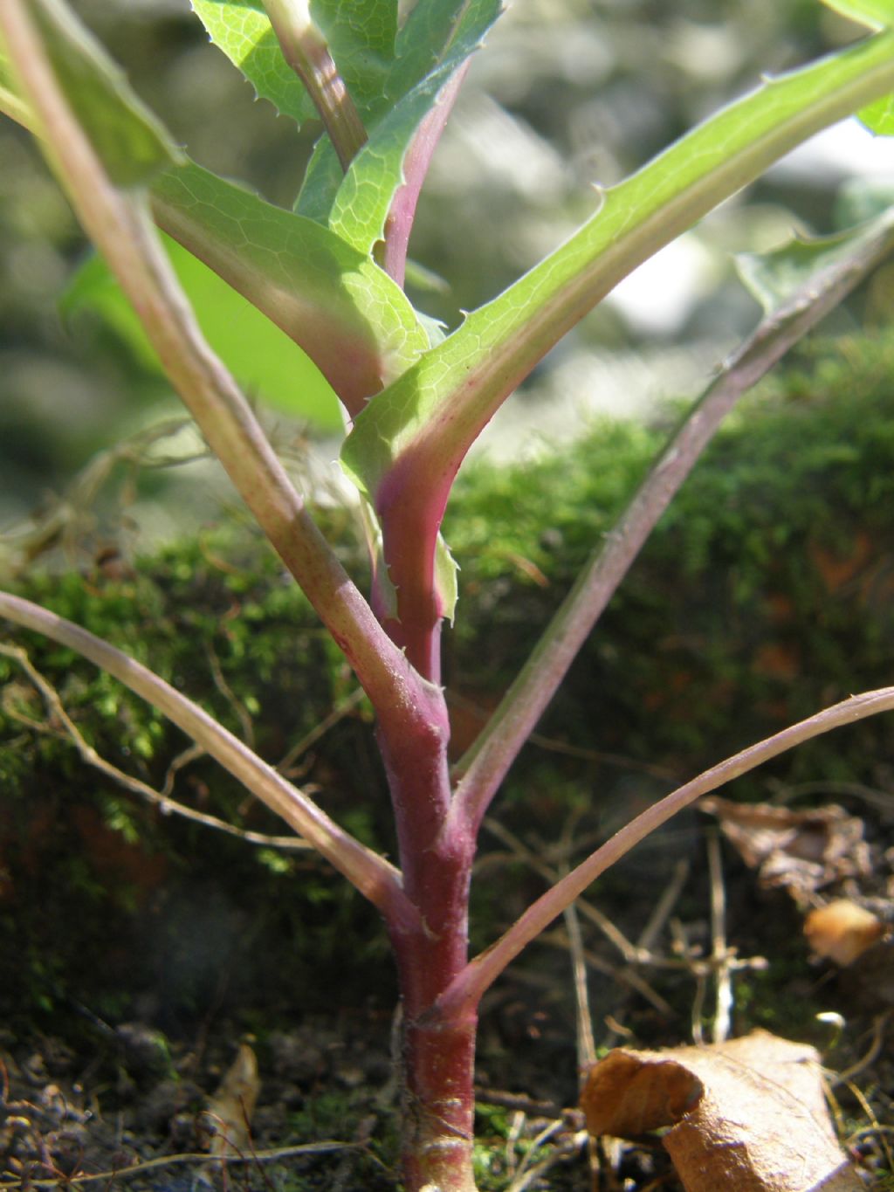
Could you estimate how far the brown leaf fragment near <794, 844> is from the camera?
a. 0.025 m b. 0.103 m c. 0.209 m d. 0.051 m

c

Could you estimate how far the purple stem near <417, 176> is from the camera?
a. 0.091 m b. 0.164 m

b

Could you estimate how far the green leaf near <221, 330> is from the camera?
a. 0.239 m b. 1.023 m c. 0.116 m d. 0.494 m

a

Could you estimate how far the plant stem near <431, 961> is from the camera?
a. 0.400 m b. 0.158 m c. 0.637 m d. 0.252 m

b

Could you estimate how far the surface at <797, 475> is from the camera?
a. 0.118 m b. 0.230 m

b

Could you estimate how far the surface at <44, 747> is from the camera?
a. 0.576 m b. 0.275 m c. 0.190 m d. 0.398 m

c

